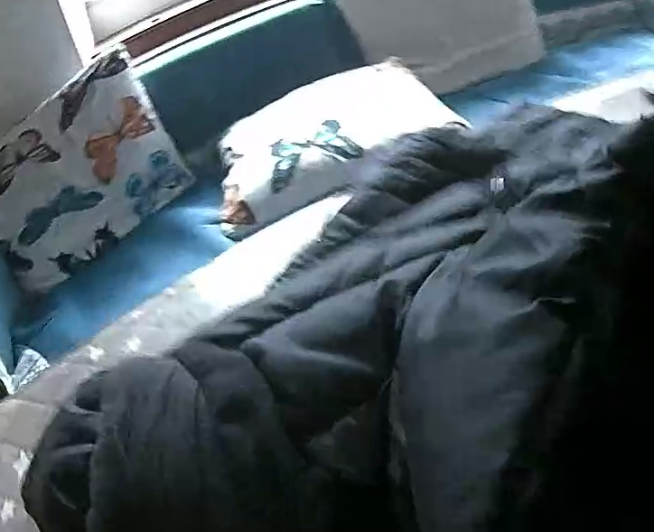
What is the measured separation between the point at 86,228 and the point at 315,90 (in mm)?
799

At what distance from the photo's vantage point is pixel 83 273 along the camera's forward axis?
61.20 inches

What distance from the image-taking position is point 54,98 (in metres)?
1.505

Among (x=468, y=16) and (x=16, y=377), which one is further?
(x=468, y=16)

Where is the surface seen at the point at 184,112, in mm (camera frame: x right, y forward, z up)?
(-463, 1671, 482)

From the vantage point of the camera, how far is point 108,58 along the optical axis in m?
1.509

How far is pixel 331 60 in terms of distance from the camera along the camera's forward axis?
176.1 centimetres

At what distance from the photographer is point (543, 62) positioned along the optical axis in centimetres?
184.4

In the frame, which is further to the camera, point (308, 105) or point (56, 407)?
point (308, 105)

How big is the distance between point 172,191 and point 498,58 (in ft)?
3.937

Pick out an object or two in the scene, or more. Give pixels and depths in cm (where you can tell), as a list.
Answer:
- black puffer jacket (336, 377)
- blue bedding (571, 78): 167.9 cm

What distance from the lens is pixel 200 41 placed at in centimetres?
162.9

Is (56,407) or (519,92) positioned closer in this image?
(56,407)

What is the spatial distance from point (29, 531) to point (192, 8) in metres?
1.685

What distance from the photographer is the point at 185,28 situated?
1.743 metres

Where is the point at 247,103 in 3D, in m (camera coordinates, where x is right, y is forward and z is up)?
(-0.275, 1.731, 0.519)

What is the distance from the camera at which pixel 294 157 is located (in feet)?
4.555

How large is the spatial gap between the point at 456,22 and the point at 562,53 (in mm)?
449
